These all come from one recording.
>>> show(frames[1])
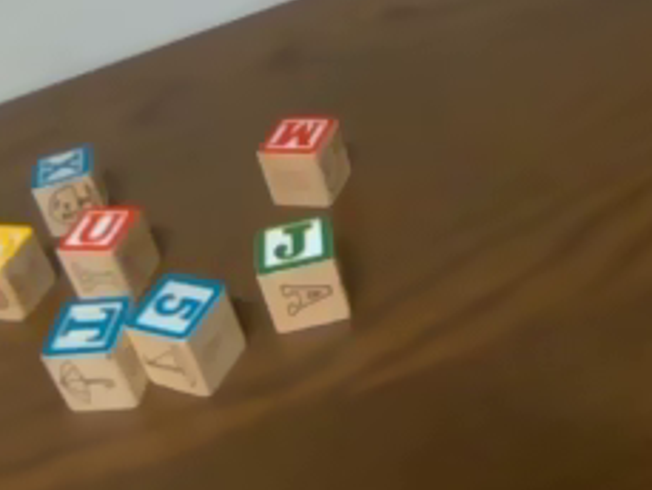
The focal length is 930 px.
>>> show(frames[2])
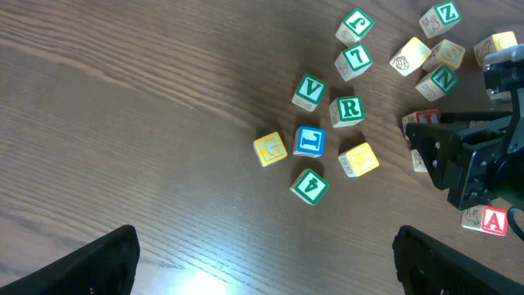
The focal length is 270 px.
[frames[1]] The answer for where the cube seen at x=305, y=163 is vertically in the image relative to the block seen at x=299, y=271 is up.
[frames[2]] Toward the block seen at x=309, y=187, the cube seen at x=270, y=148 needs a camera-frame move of 43 mm to the right, 43 mm down and 4 mm back.
